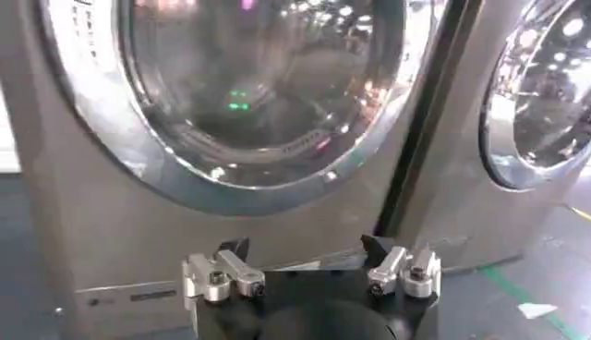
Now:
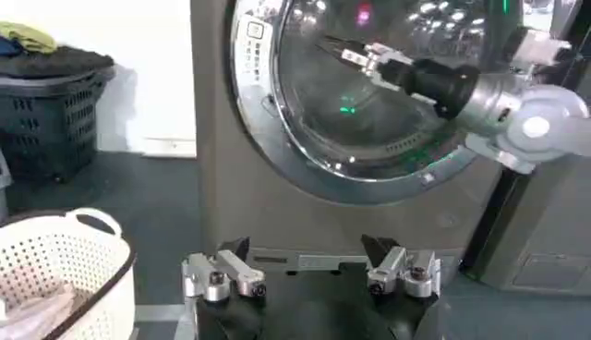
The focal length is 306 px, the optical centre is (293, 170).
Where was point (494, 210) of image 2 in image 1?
[393, 202]
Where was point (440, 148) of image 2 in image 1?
[340, 144]
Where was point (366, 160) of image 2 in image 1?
[263, 164]
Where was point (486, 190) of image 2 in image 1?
[385, 184]
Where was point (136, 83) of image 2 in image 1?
out of view
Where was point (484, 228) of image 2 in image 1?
[385, 221]
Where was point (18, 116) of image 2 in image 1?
out of view
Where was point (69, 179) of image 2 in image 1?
out of view
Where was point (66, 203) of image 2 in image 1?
out of view
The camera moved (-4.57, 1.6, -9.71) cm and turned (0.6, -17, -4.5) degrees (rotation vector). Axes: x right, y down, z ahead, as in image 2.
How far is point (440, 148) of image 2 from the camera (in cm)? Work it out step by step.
Match in image 1: (340, 144)
Lens distortion: small
Without the rotation = (340, 144) rotated by (-0.6, 17, 4.5) degrees = (442, 153)
Parallax in y = 153 - 148 = 5 px, too small to triangulate
Estimated depth ≈ 63.0 cm
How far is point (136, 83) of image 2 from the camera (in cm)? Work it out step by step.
Match in image 1: out of view, so can't triangulate
Estimated depth ≈ 116.5 cm
